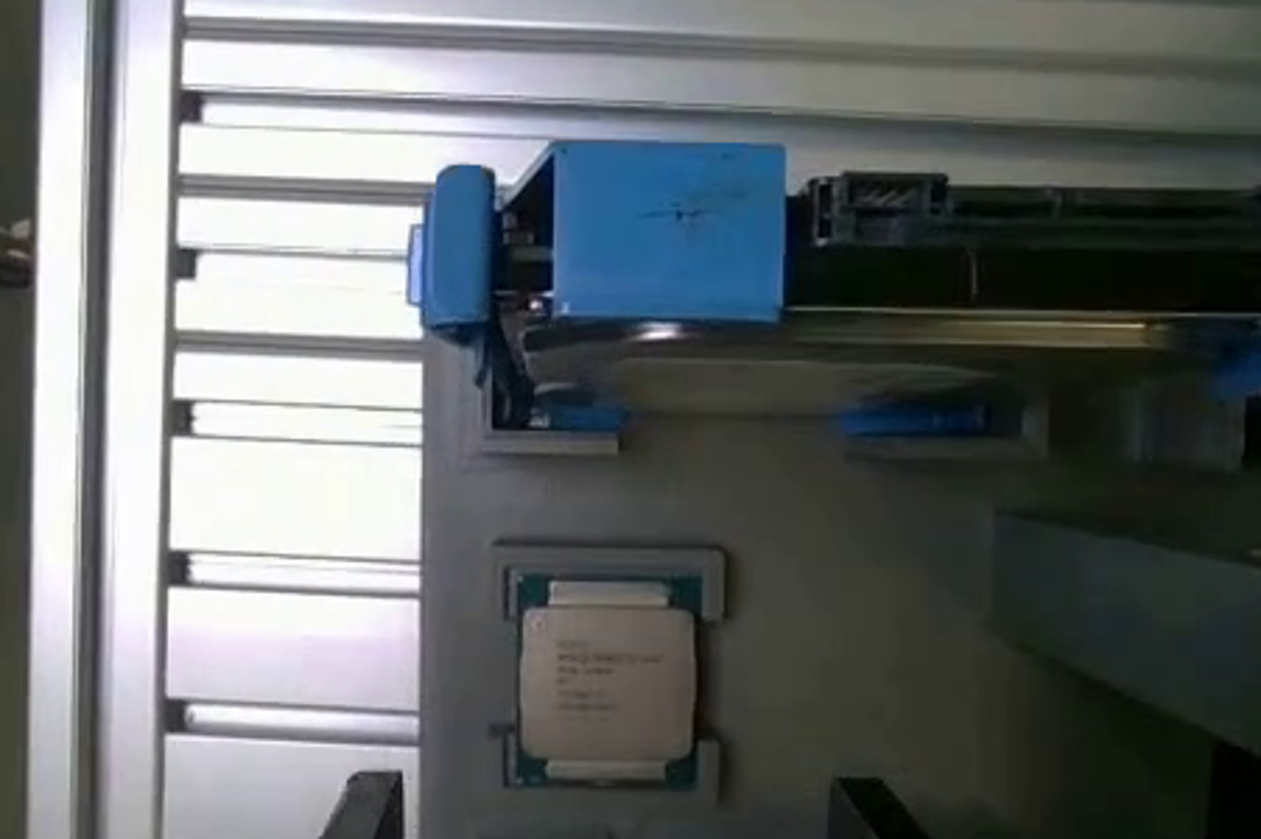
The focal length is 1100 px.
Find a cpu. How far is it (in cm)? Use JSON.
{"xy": [605, 672], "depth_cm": 26.7}
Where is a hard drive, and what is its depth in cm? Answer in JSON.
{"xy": [1086, 272], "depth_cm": 12.6}
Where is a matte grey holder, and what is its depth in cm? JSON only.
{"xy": [865, 619], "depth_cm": 27.8}
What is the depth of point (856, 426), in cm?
27.1
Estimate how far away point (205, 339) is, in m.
0.287
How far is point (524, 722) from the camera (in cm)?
26.9
